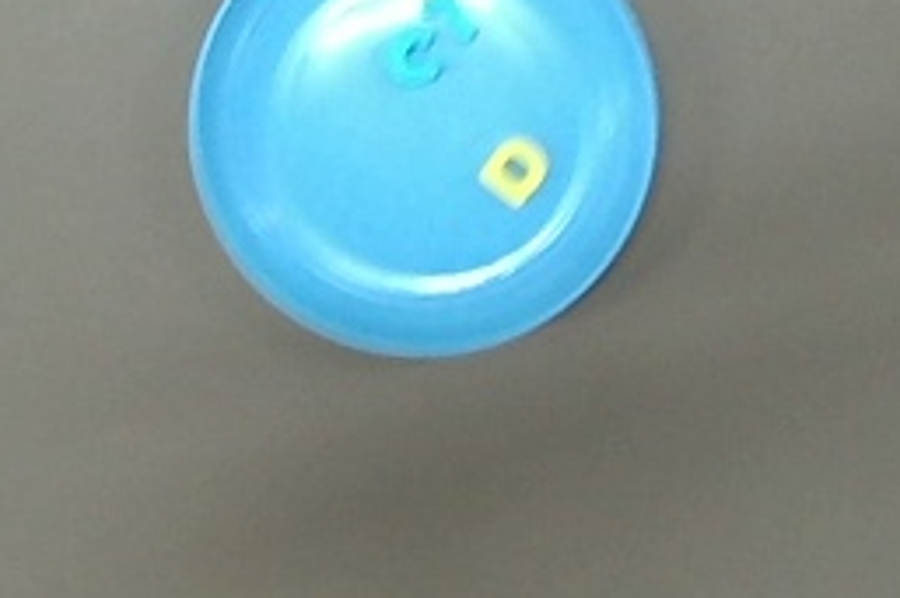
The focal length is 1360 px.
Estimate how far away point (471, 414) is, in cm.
60.9
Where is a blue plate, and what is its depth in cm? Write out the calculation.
Pixel: (428, 82)
Opposite edges: (190, 122), (656, 122)
Size in pixels = 656 − 190 = 466 px
Physical size ≈ 19.9 cm
Depth = focal length × physical size / size in pixels = 1360 × 19.9 / 466 = 58.1 cm
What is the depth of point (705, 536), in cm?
60.7
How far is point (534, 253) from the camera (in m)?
0.590
